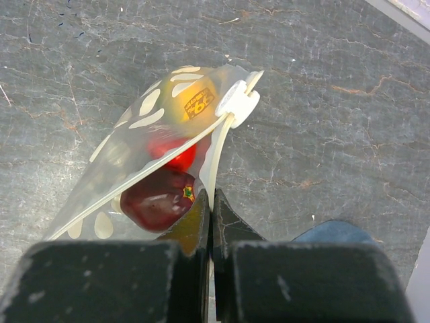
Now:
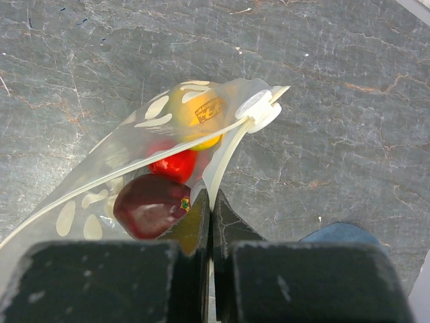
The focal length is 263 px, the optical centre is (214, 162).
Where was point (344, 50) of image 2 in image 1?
[329, 55]
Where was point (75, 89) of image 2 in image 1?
[73, 99]
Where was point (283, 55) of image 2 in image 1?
[271, 61]
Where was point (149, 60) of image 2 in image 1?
[143, 69]
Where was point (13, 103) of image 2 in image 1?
[14, 113]
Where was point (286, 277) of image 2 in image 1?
on the gripper
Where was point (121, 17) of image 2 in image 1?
[116, 30]
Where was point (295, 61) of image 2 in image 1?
[282, 66]
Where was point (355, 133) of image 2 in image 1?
[344, 133]
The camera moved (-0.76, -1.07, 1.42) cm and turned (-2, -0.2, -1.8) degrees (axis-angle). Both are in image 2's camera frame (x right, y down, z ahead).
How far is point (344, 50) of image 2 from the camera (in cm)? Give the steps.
In image 1: (329, 55)
Lens distortion: small
Corrected for the turn = (329, 55) rotated by (2, 0.2, 1.8) degrees = (335, 48)
Parallax in x = 335 - 344 = -9 px, too small to triangulate
Depth: about 41.4 cm
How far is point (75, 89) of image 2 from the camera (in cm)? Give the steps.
In image 1: (73, 99)
Lens distortion: small
Corrected for the turn = (73, 99) rotated by (2, 0.2, 1.8) degrees = (75, 85)
Parallax in y = 85 - 89 = -4 px, too small to triangulate
Depth: about 33.8 cm
